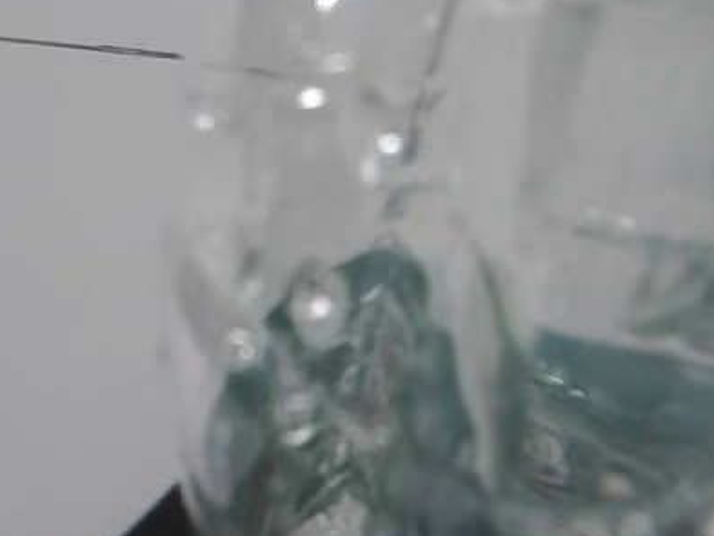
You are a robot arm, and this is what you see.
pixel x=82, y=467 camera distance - 38.5 centimetres
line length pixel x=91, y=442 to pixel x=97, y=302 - 5.9 centimetres
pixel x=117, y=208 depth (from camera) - 39.5 centimetres
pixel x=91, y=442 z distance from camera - 38.7 centimetres
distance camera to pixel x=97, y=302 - 39.3 centimetres
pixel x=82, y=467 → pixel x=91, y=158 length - 13.2 centimetres
